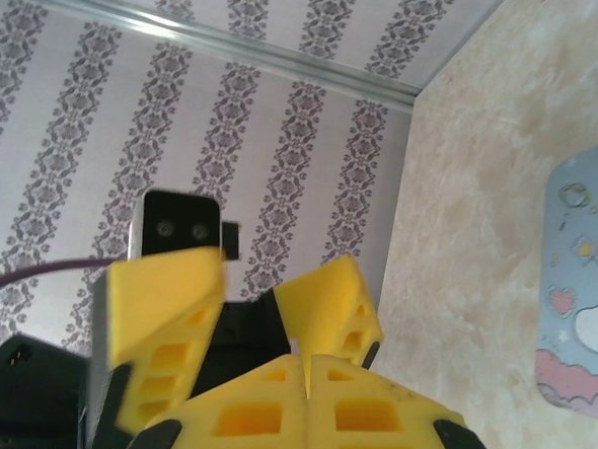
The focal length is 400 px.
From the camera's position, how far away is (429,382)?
454 mm

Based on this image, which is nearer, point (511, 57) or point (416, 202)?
point (511, 57)

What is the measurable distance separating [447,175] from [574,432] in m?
0.351

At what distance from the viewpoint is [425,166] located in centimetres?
62.9

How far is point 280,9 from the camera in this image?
669 millimetres

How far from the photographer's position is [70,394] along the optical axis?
20.7cm

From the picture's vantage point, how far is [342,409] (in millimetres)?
71

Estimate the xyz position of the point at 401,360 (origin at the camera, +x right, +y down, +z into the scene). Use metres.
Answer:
(0.141, 0.186, 0.540)

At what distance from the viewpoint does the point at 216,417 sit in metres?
0.068

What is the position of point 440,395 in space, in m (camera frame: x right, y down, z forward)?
(0.153, 0.185, 0.424)

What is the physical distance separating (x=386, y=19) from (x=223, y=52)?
0.320 m

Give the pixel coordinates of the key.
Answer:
(295, 347)

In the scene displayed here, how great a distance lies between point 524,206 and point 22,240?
2.475ft

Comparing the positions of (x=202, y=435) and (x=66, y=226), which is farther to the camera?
(x=66, y=226)

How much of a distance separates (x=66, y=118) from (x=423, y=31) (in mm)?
640

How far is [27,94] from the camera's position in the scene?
0.721m

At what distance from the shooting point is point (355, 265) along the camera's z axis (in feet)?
0.479

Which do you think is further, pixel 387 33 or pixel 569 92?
pixel 387 33
